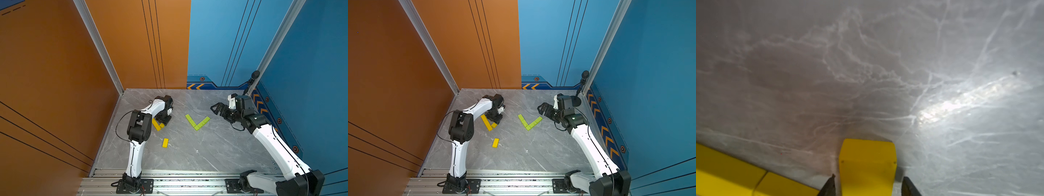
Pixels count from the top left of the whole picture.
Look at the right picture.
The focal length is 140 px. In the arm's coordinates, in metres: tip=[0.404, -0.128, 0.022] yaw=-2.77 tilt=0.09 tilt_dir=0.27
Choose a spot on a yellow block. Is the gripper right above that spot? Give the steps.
Yellow block: pixel (867, 184)
Where the gripper would land: (869, 185)
Error right in the image ≈ -0.001 m
Error up in the image ≈ 0.012 m
Image right, in the arm's axes = (cos(yaw), sin(yaw)) = (cos(-2.77), sin(-2.77)) = (-0.932, -0.363)
Image up, in the arm's axes = (-sin(yaw), cos(yaw)) = (0.363, -0.932)
Move = error right * image right + error up * image up = -0.001 * (-0.932, -0.363) + 0.012 * (0.363, -0.932) = (0.005, -0.011) m
New position = tip + move = (0.404, -0.128) + (0.005, -0.011) = (0.409, -0.139) m
Length of the move = sqrt(0.005^2 + (-0.011)^2) = 0.012 m
Lined up (within 0.02 m)? 0.012 < 0.02, so yes
